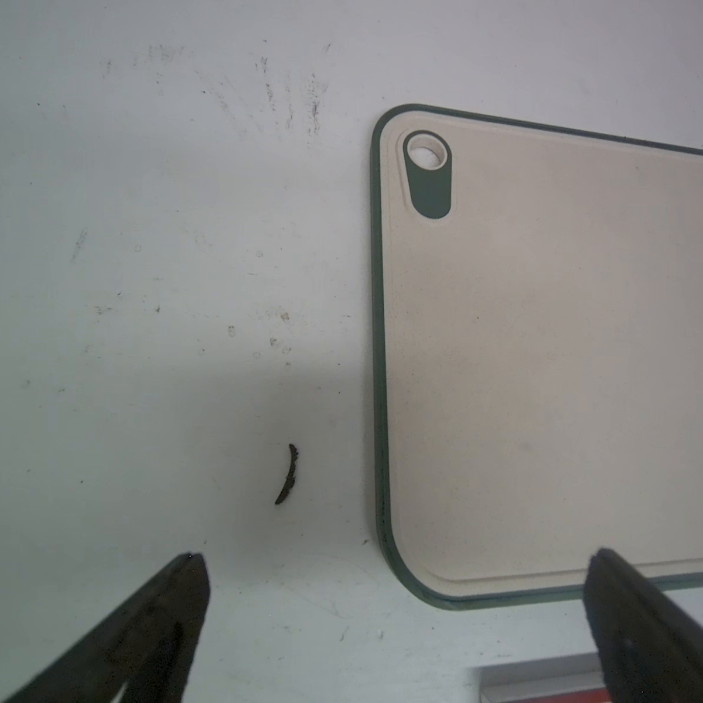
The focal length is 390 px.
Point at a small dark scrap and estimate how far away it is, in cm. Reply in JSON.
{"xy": [289, 481], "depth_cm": 18.2}
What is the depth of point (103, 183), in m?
0.215
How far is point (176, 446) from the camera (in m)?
0.179
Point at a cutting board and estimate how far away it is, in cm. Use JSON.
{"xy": [652, 384], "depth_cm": 23.7}
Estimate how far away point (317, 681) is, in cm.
16.1
